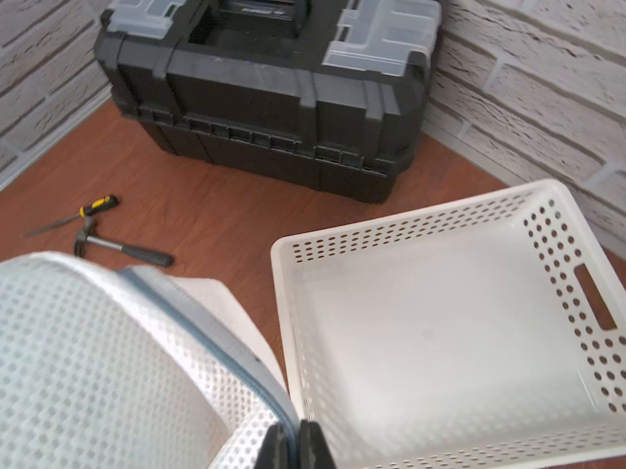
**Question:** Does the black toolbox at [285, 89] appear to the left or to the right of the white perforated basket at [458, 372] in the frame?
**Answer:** Left

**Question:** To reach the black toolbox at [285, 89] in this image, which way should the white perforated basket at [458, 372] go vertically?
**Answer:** Up

